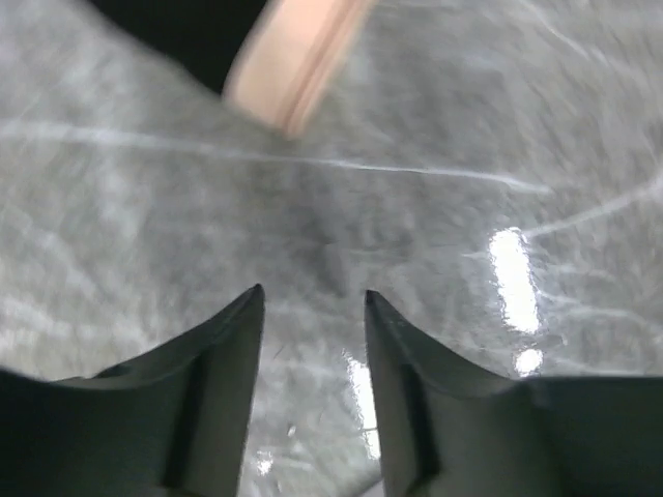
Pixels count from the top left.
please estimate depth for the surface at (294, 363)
approx. 20.8 cm
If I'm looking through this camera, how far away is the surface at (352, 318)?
approx. 20.2 cm
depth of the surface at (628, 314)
approx. 18.7 cm
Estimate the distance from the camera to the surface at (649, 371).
approx. 18.8 cm
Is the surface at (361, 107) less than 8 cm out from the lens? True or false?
false
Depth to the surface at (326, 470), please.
approx. 21.2 cm
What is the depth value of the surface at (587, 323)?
approx. 18.9 cm
